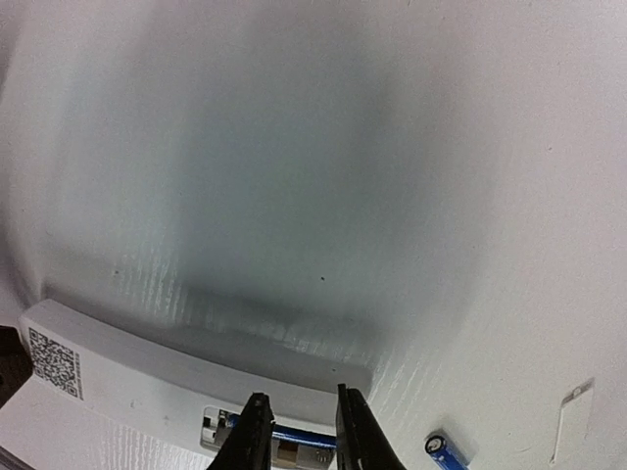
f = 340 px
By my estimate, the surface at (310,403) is 11.4 centimeters from the camera.
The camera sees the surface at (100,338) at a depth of 10.9 centimeters.
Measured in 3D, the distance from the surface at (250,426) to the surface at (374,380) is 6.8 centimeters.
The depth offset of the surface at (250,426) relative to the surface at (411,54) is -2.8 centimeters.
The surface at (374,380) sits 12.5 centimeters from the camera.
